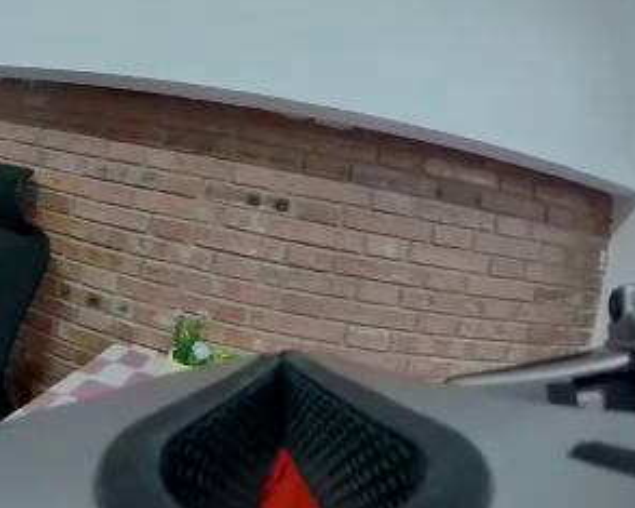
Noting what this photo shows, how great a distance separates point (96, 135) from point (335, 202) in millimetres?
690

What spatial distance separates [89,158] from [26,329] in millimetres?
557

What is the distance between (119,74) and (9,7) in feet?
1.740

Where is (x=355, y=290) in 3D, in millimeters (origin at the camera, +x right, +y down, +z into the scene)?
(97, 95, 844)

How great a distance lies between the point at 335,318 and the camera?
0.845m

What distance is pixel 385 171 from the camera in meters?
0.826

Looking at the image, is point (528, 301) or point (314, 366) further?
point (528, 301)

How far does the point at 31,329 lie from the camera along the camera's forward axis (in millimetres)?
758

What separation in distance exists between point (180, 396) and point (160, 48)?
799 mm

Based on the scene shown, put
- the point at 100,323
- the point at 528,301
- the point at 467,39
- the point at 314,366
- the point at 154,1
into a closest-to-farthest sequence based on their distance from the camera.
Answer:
1. the point at 314,366
2. the point at 154,1
3. the point at 467,39
4. the point at 100,323
5. the point at 528,301

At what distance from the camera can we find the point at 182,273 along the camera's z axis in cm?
79.4

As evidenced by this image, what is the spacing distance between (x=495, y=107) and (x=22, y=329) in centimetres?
144.7

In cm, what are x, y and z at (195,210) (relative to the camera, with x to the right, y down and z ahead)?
(-31.0, -10.5, 78.4)

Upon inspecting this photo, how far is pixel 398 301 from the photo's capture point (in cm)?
85.9

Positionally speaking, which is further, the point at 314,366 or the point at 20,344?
the point at 20,344

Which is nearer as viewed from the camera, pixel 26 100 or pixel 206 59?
pixel 206 59

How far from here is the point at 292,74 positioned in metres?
0.644

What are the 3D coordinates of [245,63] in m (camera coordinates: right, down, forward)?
(-0.156, -0.421, 0.630)

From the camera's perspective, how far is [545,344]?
36.27 inches

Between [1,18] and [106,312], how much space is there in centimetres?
95.0

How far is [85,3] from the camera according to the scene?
0.563m

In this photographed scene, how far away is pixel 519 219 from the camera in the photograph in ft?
2.882

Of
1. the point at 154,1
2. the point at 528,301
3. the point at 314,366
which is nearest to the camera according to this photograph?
the point at 314,366
